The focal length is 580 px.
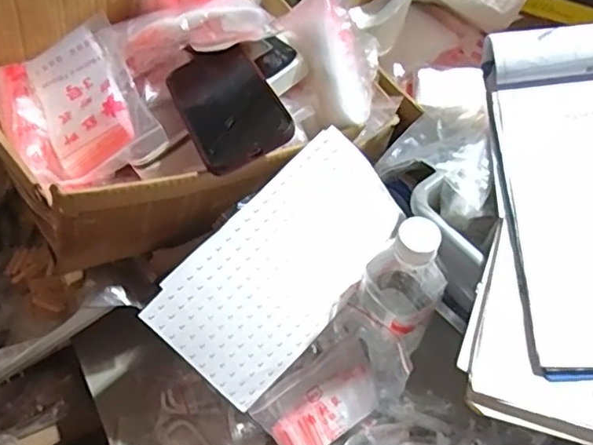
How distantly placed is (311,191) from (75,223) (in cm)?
20.2

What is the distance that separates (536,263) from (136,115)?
0.369m

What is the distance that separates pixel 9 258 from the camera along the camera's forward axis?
58.6cm

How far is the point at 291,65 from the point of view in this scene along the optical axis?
560mm

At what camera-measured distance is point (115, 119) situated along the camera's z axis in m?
0.503

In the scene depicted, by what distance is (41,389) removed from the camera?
2.137ft

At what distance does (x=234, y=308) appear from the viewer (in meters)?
0.499

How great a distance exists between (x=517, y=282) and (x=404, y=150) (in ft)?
0.615

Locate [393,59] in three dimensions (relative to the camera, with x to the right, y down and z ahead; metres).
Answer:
(0.130, -0.220, 0.776)

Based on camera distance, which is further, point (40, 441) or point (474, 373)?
point (40, 441)

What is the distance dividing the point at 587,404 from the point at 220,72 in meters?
0.440

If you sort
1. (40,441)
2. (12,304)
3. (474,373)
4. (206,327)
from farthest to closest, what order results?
(40,441) > (12,304) > (206,327) > (474,373)

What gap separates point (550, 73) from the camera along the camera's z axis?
533mm

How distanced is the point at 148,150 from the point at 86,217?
97 millimetres

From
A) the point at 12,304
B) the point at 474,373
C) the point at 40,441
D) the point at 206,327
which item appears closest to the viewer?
the point at 474,373

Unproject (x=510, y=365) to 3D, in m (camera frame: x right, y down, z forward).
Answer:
(0.165, 0.110, 0.441)

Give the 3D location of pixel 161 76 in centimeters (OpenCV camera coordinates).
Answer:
(-13.4, -14.5, 57.5)

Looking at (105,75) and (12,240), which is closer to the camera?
(105,75)

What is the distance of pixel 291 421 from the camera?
504 millimetres

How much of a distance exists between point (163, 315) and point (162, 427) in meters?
0.143

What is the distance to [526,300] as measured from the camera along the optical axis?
1.511 ft

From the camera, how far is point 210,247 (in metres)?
0.499
